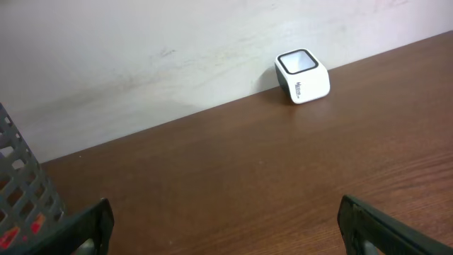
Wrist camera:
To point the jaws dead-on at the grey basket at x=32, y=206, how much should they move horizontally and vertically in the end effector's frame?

24.8 centimeters to the left, 14.4 centimeters down

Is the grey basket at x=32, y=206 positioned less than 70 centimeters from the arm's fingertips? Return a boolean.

True

